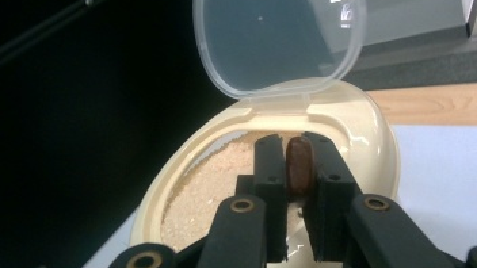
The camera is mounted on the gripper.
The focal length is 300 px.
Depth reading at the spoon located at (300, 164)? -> 89 mm.
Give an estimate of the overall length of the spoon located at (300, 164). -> 21 mm.
